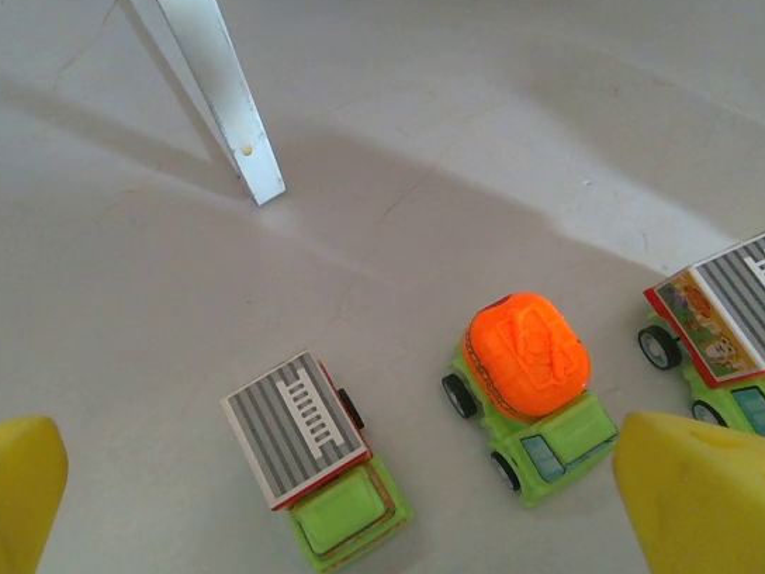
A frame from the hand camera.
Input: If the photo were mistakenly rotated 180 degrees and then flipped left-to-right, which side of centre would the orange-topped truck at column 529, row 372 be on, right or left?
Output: right
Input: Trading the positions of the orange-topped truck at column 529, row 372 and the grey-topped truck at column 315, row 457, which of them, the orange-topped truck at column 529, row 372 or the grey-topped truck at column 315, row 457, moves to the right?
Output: the grey-topped truck
